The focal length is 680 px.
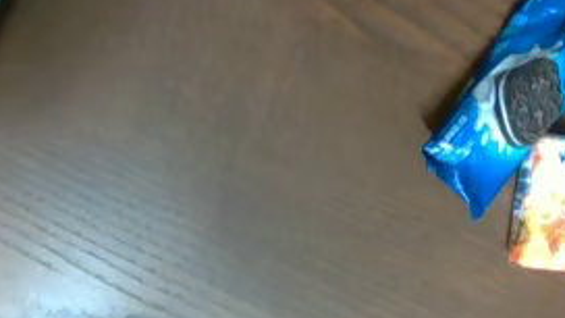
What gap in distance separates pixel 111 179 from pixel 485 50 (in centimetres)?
21.6

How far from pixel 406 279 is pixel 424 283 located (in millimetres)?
11

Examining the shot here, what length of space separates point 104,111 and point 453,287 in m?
0.217

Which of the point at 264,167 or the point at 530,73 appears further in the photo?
the point at 264,167

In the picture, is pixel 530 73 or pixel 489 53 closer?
pixel 530 73

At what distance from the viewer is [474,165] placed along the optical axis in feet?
1.160

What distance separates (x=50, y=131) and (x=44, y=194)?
3.3 cm

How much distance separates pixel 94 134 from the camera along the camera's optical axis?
0.358m

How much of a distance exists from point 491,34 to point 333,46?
3.52 inches

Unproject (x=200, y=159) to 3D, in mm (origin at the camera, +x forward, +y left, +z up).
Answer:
(365, 44, 0)

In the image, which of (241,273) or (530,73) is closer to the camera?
(530,73)

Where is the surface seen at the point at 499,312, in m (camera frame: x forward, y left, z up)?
(0.387, -0.126, -0.089)

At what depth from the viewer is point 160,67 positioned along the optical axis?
35.9cm

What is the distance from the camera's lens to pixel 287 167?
370mm

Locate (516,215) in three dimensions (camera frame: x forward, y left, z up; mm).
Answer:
(365, -128, -31)

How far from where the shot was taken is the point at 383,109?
0.372m

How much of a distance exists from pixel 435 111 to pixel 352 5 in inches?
2.92

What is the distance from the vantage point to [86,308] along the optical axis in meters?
0.365

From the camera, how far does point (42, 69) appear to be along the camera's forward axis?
13.92 inches

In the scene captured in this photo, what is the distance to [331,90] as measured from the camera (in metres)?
0.369

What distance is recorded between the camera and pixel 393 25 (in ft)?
1.212
